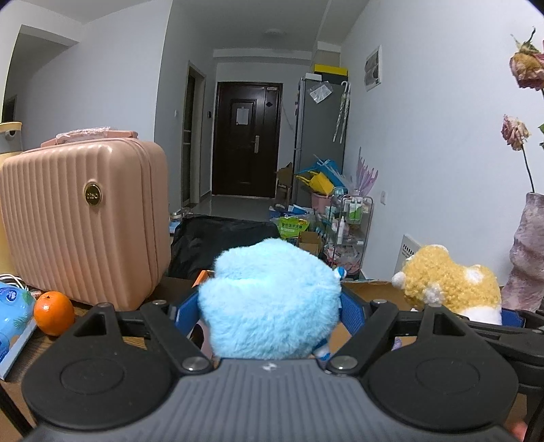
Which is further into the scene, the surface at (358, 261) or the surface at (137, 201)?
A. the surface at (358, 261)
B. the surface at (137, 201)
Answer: A. the surface at (358, 261)
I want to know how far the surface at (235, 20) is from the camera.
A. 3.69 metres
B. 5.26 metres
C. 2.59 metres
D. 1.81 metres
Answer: C. 2.59 metres
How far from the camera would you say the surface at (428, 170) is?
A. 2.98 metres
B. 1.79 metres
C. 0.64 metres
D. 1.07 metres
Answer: D. 1.07 metres
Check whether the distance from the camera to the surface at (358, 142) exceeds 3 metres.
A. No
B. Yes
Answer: A. No
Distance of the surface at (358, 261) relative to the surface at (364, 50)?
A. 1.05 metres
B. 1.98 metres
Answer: B. 1.98 metres
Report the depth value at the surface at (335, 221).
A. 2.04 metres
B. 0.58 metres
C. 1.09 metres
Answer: A. 2.04 metres
